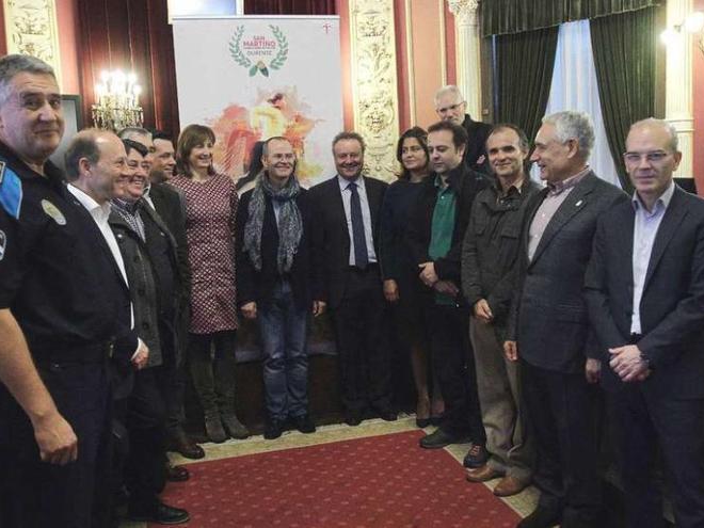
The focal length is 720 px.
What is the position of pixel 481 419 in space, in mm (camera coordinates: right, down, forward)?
(586, 704, 3249)

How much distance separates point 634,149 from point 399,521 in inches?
63.0

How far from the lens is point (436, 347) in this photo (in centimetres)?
346

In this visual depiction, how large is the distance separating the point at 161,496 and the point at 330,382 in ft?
4.00

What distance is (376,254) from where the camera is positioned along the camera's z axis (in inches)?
148

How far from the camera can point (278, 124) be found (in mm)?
5615

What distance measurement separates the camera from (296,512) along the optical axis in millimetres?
2858

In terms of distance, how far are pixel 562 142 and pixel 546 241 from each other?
0.34 metres

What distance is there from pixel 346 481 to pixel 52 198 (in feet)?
6.45

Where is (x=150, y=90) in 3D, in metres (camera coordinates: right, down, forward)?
(-1.73, -1.49, 6.16)

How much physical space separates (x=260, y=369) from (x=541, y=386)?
177 centimetres

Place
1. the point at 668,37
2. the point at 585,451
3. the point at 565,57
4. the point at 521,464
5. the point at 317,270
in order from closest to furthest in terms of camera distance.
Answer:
1. the point at 585,451
2. the point at 521,464
3. the point at 317,270
4. the point at 668,37
5. the point at 565,57

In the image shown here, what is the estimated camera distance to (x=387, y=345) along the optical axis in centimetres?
386

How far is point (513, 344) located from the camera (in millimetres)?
2716

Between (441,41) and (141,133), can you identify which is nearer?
(141,133)

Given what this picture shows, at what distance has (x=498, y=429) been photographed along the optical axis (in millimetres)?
3089

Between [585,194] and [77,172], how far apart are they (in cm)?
167

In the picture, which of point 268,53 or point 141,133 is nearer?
point 141,133

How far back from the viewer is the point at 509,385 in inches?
122

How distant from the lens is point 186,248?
3.34 m

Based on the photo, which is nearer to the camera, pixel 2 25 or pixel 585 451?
pixel 585 451

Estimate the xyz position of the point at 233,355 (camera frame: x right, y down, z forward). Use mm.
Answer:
(-607, 469, 3663)

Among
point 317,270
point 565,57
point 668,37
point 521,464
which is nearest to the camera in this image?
point 521,464
